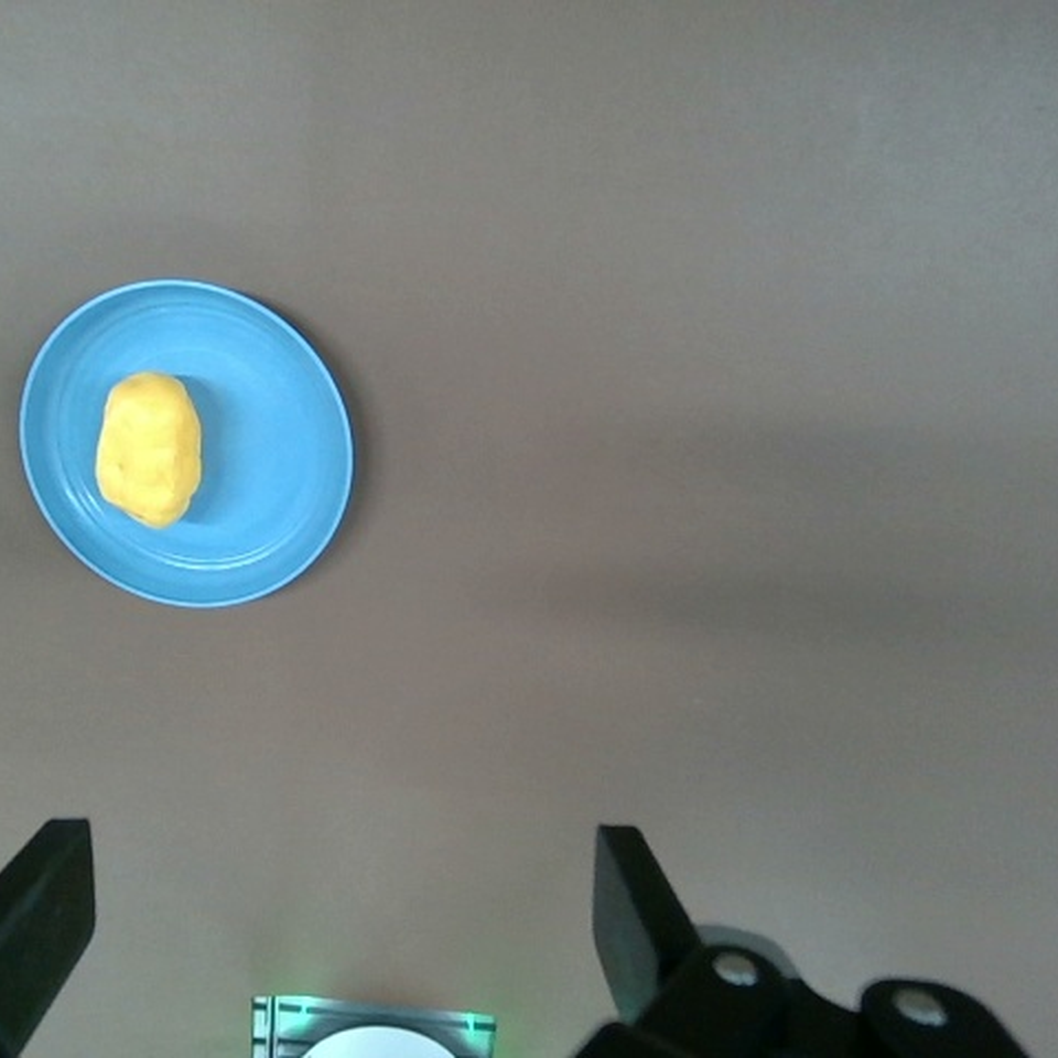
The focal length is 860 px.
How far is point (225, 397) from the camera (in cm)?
51.0
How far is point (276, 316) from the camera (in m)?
0.472
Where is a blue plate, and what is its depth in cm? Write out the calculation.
Location: (263, 516)
Endpoints: (20, 443), (351, 443)
Span in the image = 351 - 20 = 331 px
Real span ≈ 19.9 cm
Distance from the camera = focal length × real span / span in the image = 860 × 19.9 / 331 = 51.7 cm
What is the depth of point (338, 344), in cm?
50.0
